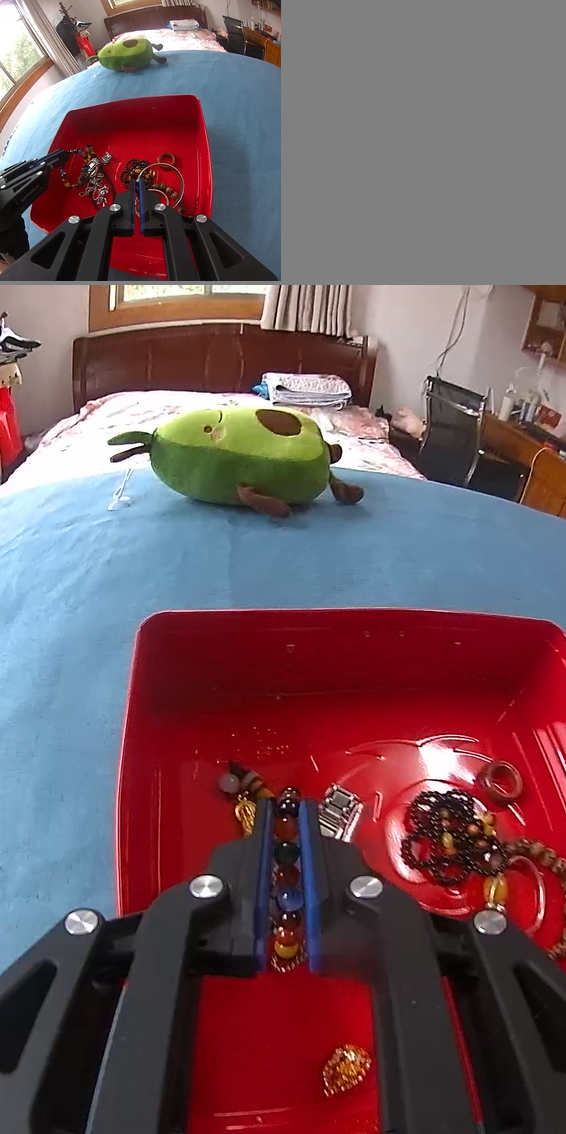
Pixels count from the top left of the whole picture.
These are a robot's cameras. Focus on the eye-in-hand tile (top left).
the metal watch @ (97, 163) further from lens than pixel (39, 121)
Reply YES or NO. NO
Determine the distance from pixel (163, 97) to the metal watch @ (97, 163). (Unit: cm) It comes to 15.1cm.
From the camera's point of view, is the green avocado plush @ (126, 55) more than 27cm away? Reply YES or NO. YES
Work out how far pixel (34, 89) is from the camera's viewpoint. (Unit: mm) The camera is 1176mm from pixel (34, 89).
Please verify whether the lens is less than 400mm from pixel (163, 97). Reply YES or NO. YES
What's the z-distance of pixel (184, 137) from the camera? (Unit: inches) 8.7in from the camera.
